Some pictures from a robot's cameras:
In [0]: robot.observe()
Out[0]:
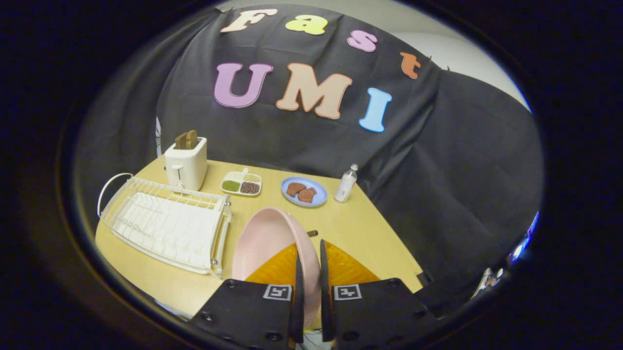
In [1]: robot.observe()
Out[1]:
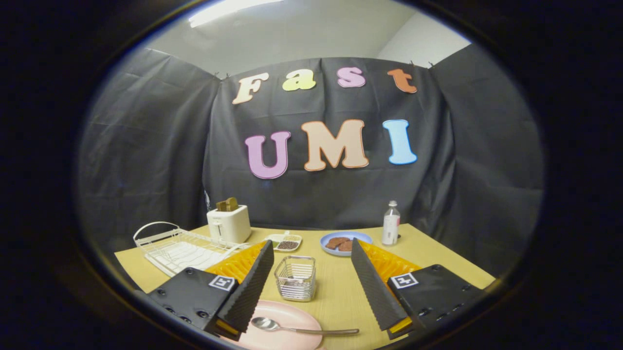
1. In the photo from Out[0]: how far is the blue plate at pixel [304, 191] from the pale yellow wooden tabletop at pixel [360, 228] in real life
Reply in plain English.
About 11.3 inches.
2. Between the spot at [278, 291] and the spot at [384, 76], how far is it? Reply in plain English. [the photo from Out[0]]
Looks like 44.5 inches.
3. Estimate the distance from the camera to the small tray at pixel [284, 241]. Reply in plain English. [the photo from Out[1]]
It's 23.7 inches away.
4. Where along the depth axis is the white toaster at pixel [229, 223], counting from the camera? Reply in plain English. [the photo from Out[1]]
Around 20.5 inches.
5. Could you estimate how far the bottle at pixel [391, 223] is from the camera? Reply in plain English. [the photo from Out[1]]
Maybe 20.0 inches.
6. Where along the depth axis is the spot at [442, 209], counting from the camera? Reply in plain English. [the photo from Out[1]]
26.9 inches.
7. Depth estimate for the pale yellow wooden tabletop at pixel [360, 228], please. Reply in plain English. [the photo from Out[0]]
Looks like 22.3 inches.
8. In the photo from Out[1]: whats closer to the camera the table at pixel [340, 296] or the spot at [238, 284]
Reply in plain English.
The spot at [238, 284], it seems.
